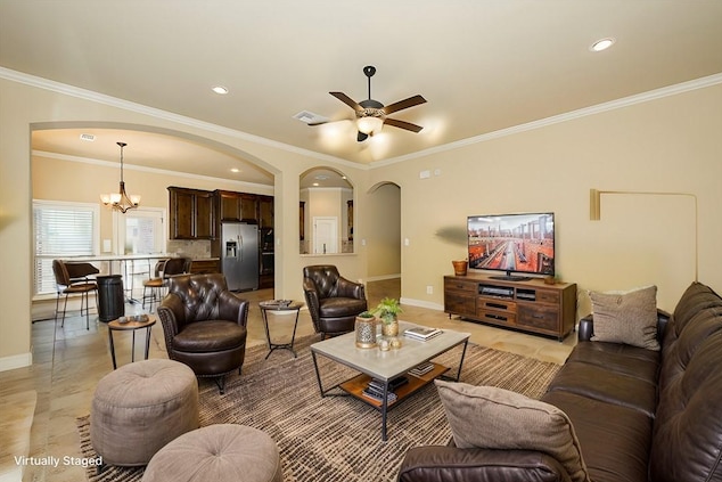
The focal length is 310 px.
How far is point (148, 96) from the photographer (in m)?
3.49

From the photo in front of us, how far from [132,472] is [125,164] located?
668 centimetres

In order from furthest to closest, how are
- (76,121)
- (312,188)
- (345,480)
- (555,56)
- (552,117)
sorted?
(312,188)
(552,117)
(76,121)
(555,56)
(345,480)

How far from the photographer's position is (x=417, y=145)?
5.30 m

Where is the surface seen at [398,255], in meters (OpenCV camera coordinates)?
(1.19, 0.48, 9.99)

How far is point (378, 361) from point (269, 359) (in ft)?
5.29

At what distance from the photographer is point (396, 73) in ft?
9.81

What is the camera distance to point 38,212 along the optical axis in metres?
5.67

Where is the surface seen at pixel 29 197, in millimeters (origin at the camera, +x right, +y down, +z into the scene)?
(-3345, -435, 3151)

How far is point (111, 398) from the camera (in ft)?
5.46

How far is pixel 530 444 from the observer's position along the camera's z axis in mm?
837

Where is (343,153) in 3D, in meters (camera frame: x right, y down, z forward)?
(-0.32, -1.61, 5.71)

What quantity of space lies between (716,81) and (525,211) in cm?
217

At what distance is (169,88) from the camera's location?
10.9 ft

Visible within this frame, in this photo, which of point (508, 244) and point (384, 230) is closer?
point (508, 244)

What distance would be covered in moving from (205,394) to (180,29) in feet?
9.45

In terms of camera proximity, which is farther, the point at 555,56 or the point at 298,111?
the point at 298,111

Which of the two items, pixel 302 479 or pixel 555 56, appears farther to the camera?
pixel 555 56

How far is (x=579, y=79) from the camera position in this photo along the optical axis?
315cm

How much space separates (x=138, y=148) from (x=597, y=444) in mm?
6969

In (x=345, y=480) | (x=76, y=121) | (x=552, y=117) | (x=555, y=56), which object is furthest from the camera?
(x=552, y=117)

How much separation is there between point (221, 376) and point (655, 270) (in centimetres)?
467

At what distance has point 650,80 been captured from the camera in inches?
125
